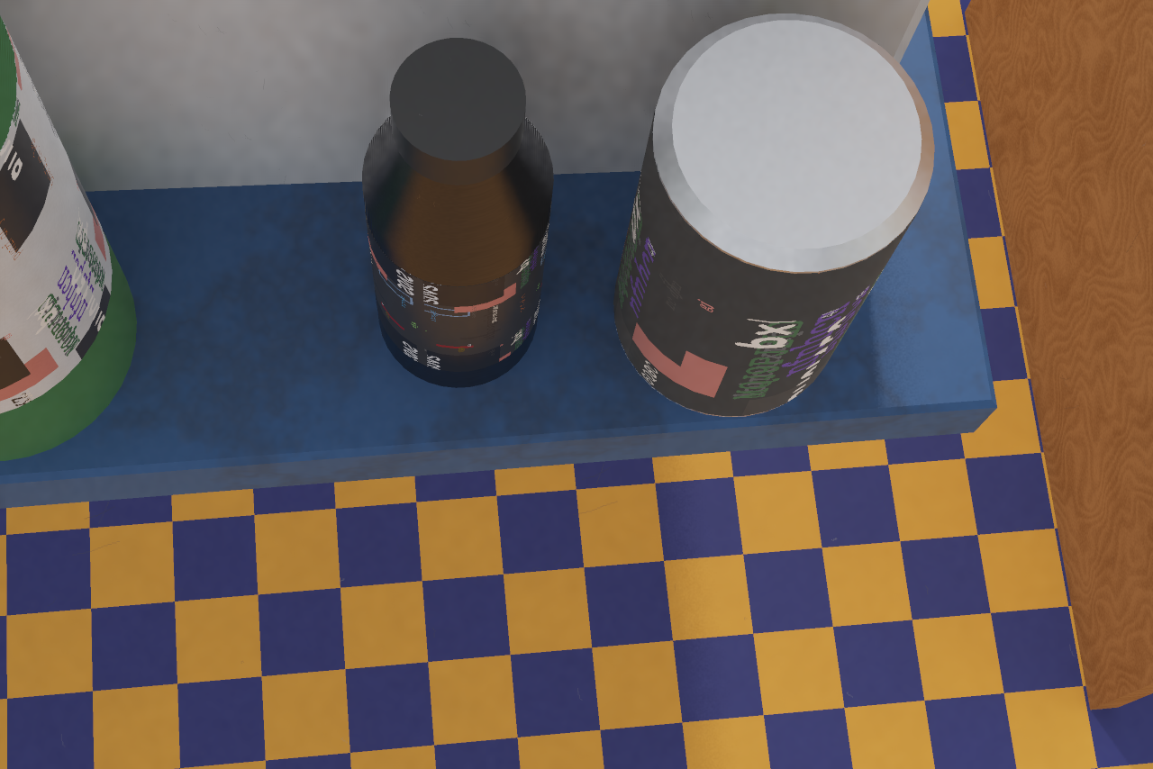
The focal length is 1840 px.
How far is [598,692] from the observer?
125.9 centimetres

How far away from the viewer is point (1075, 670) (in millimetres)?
1284

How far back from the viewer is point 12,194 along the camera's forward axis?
39.3 cm

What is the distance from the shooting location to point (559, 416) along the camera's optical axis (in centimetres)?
52.6

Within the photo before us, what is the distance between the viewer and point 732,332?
459mm

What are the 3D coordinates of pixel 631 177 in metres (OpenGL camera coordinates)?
(0.017, 0.062, -0.550)

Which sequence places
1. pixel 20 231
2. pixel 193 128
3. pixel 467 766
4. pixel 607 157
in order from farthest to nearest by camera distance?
pixel 467 766 → pixel 607 157 → pixel 193 128 → pixel 20 231

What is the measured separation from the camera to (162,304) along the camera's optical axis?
529 millimetres

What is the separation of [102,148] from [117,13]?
0.251 feet

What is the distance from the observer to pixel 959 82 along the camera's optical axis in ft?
4.658

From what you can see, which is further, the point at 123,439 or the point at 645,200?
the point at 123,439

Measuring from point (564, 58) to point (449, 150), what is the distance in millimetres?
90

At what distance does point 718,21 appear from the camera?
466 mm

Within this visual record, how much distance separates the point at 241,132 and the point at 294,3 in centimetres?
7.3

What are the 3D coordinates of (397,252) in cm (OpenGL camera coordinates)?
(-4.3, 3.2, -44.1)

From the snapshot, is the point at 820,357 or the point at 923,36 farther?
the point at 923,36

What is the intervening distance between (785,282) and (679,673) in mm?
873
